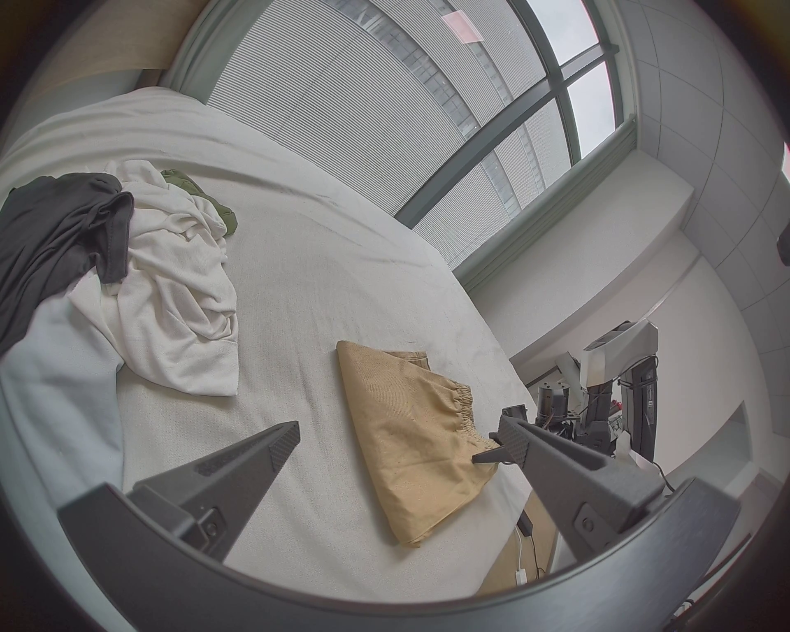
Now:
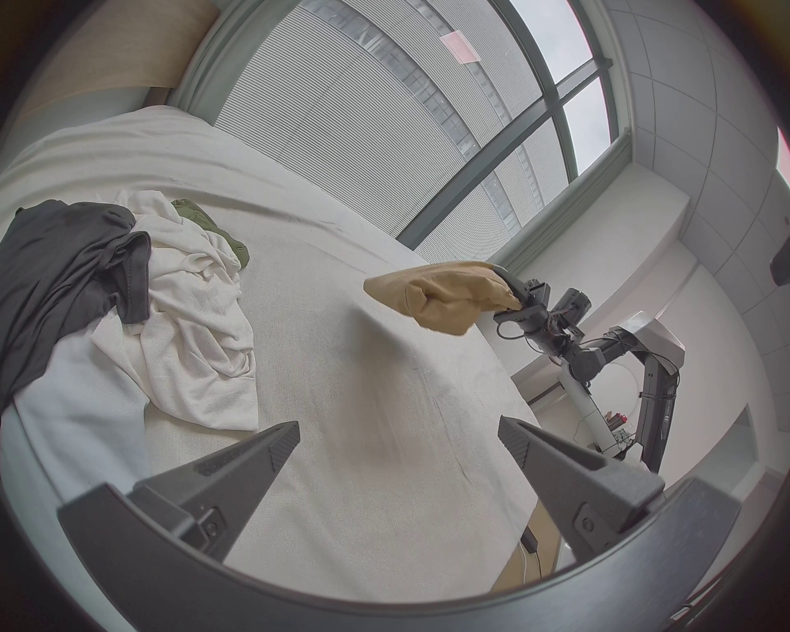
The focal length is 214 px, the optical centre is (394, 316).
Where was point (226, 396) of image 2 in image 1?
[205, 359]
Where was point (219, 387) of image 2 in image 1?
[197, 350]
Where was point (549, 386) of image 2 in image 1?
[547, 370]
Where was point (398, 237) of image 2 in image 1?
[395, 216]
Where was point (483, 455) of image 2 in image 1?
[481, 433]
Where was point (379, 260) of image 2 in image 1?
[375, 234]
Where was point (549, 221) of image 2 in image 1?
[551, 203]
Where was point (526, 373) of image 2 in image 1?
[524, 356]
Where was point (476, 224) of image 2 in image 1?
[476, 203]
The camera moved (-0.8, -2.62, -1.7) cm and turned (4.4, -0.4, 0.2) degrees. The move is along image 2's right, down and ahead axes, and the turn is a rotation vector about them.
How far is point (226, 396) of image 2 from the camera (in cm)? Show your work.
Same point in image 1: (205, 359)
Lens distortion: too large to triangulate
Depth ~ 16.6 cm
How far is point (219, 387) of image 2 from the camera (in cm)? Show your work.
Same point in image 1: (197, 350)
Lens distortion: too large to triangulate
Depth ~ 16.4 cm
